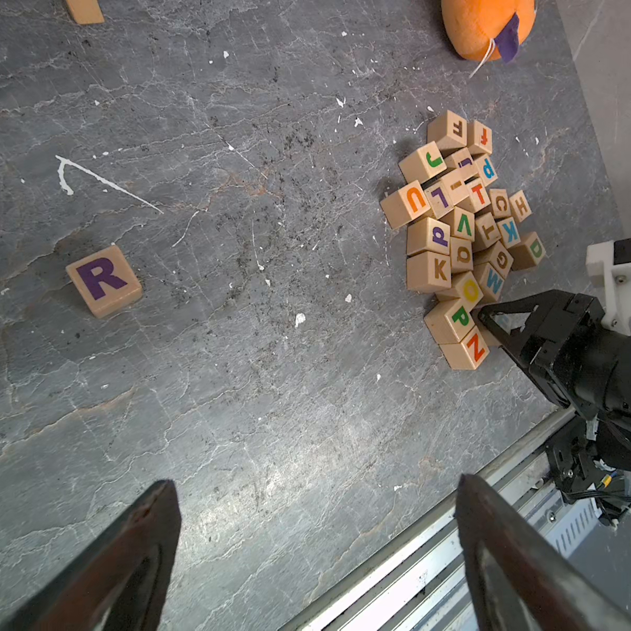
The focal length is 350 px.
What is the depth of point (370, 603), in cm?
28.3
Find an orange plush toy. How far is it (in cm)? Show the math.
Pixel: (488, 27)
Endpoints: (446, 30), (530, 30)
Size in pixels = 530 − 446 = 84 px
Physical size ≈ 8.9 cm
Distance from the camera = focal length × physical size / size in pixels = 350 × 8.9 / 84 = 37.1 cm
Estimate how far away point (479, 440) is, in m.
0.37
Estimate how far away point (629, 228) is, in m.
0.63
